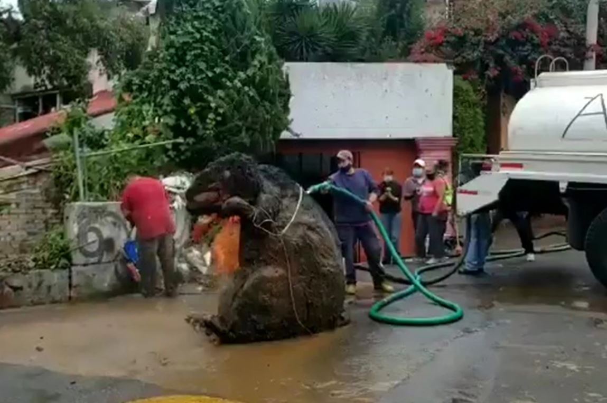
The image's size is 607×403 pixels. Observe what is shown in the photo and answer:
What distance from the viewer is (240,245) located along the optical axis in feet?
26.4

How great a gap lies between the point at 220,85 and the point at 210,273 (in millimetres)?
3158

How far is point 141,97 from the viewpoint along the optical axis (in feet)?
42.6

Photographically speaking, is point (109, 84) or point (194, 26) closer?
point (194, 26)

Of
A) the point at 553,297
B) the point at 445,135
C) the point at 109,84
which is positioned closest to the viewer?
the point at 553,297

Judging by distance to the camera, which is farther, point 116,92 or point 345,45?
point 345,45

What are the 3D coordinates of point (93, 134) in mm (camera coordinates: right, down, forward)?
(-2949, -934, 12492)

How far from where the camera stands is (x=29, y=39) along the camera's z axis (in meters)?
16.3

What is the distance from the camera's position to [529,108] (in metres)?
10.8

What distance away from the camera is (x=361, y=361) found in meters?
7.14

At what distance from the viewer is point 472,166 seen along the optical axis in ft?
52.9

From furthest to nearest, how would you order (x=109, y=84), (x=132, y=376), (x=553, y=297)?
(x=109, y=84) > (x=553, y=297) > (x=132, y=376)

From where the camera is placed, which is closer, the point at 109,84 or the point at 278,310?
the point at 278,310

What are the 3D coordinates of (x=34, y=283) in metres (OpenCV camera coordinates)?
(-3.01, 0.92, 9.98)

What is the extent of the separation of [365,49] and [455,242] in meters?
4.54

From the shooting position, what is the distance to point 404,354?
739 cm

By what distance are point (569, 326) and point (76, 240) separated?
5.51 metres

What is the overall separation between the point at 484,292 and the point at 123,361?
4.79 m

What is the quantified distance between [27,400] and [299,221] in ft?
9.71

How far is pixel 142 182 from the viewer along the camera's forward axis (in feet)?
33.5

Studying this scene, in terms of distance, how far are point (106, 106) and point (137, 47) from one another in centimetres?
388

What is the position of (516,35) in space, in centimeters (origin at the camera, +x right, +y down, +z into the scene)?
(416, -324, 1741)

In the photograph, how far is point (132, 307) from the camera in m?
9.78
